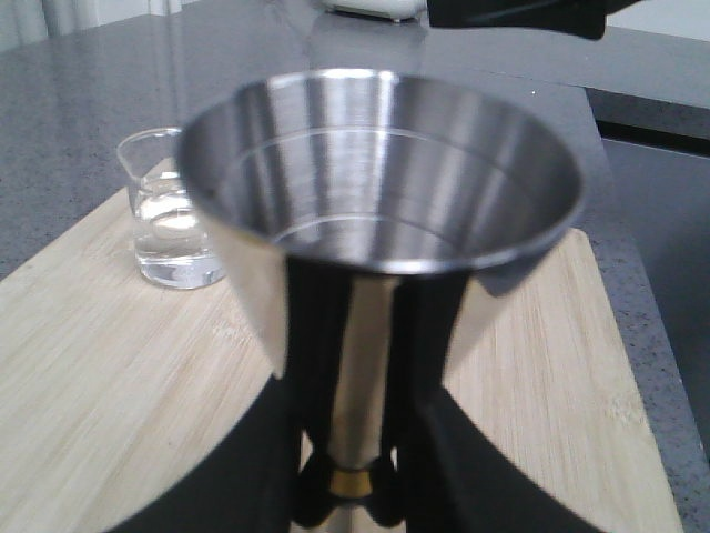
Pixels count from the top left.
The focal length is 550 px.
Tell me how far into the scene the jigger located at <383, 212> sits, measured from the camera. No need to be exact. 12 centimeters
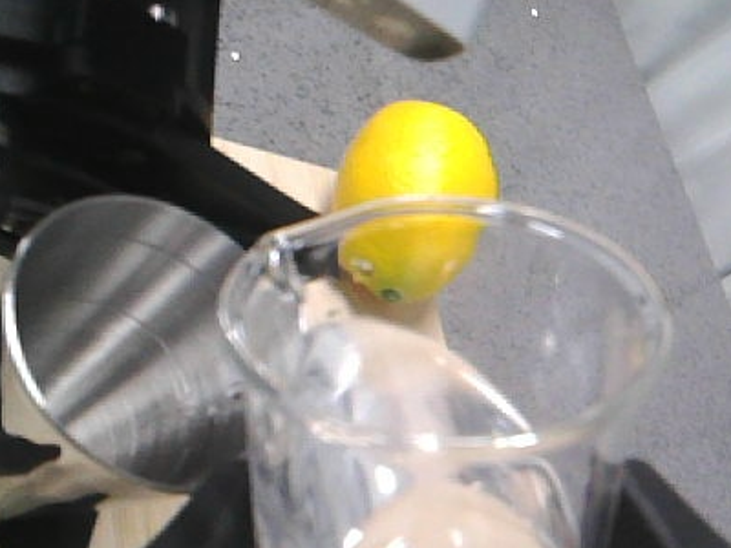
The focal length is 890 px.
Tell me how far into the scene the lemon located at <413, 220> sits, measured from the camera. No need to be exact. 14 centimeters
